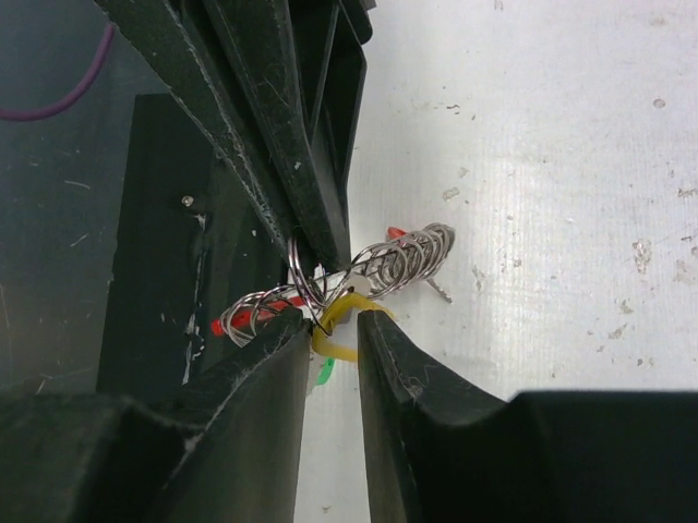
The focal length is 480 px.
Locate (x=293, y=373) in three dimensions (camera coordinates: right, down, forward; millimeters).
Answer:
(-15, 30, 125)

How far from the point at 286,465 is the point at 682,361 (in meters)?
0.268

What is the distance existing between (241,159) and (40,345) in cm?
32.5

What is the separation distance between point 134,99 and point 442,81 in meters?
0.241

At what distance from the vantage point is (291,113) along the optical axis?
0.116 meters

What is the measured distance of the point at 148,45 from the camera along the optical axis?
0.112m

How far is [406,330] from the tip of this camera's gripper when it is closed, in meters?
0.169

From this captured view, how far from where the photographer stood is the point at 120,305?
348 mm

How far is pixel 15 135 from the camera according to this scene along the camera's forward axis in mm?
391

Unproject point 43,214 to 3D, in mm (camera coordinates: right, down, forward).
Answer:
(-245, -38, 373)

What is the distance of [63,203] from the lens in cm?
37.1

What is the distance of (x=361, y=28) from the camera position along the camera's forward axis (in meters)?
0.160

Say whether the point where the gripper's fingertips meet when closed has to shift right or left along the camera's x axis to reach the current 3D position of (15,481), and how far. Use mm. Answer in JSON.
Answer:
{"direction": "left", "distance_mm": 16}

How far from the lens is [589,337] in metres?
0.291

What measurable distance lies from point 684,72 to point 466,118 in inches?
5.55

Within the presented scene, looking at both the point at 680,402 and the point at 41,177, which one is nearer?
the point at 680,402

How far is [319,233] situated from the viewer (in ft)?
0.426

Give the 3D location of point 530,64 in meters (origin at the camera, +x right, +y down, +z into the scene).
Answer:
(0.125, -0.136, 0.326)

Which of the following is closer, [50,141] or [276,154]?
[276,154]

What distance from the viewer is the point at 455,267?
312mm

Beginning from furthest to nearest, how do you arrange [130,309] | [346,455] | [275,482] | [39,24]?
[39,24]
[130,309]
[346,455]
[275,482]

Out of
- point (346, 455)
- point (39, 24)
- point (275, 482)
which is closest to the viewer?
point (275, 482)

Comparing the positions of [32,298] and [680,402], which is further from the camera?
[32,298]

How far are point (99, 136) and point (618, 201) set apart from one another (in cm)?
38.4

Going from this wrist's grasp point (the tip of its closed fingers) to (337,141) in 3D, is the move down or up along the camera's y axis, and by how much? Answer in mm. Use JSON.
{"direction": "up", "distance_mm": 57}

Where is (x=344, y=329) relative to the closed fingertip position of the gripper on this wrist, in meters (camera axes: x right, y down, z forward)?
(0.004, 0.004, 0.005)

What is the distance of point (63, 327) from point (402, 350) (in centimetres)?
33.9
